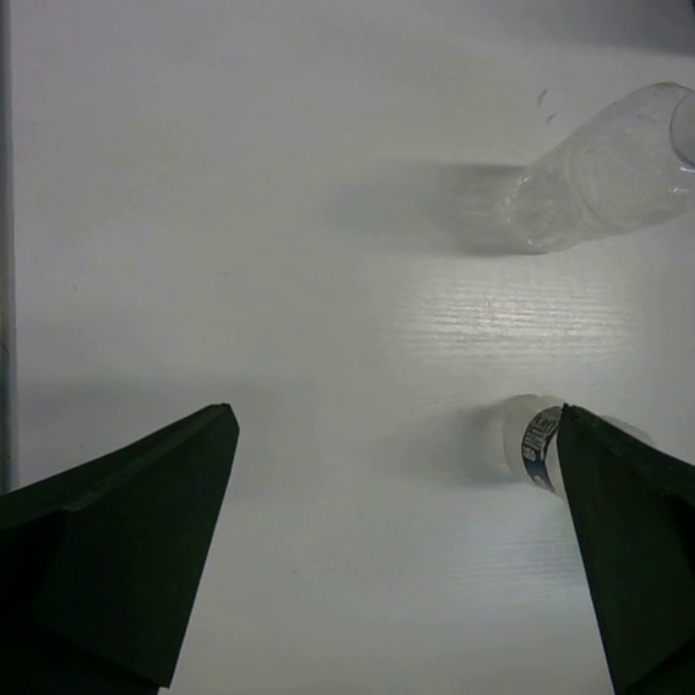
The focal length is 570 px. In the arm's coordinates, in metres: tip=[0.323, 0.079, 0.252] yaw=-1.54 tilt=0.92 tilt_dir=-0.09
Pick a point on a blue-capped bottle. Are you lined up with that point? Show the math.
Blue-capped bottle: at (630, 159)
Where the gripper would land if lowered vertically: (349, 390)
Gap right in the picture ≈ 0.115 m
Gap up in the picture ≈ 0.105 m
Picture right, in the arm's axes = (cos(yaw), sin(yaw)) = (cos(-1.54), sin(-1.54)) = (0.031, -1.000)
Picture up, in the arm's axes = (-sin(yaw), cos(yaw)) = (1.000, 0.031)
Move = gap right × picture right + gap up × picture up = 0.115 × (0.031, -1.000) + 0.105 × (1.000, 0.031) = (0.109, -0.112) m
Target = tip + move = (0.323, 0.079) + (0.109, -0.112) = (0.432, -0.033) m
Distance to move = √(0.109² + (-0.112)²) = 0.156 m
Lined up (within 0.02 m)? 0.156 ≥ 0.02, so no
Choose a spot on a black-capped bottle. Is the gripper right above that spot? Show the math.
Black-capped bottle: at (527, 435)
Where the gripper would land if lowered vertically: (349, 390)
Gap right in the picture ≈ 0.111 m
Gap up in the picture ≈ -0.029 m
Picture right, in the arm's axes = (cos(yaw), sin(yaw)) = (cos(-1.54), sin(-1.54)) = (0.031, -1.000)
Picture up, in the arm's axes = (-sin(yaw), cos(yaw)) = (1.000, 0.031)
Move = gap right × picture right + gap up × picture up = 0.111 × (0.031, -1.000) + (-0.029) × (1.000, 0.031) = (-0.026, -0.112) m
Target = tip + move = (0.323, 0.079) + (-0.026, -0.112) = (0.297, -0.033) m
Distance to move = √((-0.026)² + (-0.112)²) = 0.115 m
Lined up (within 0.02 m)? 0.115 ≥ 0.02, so no
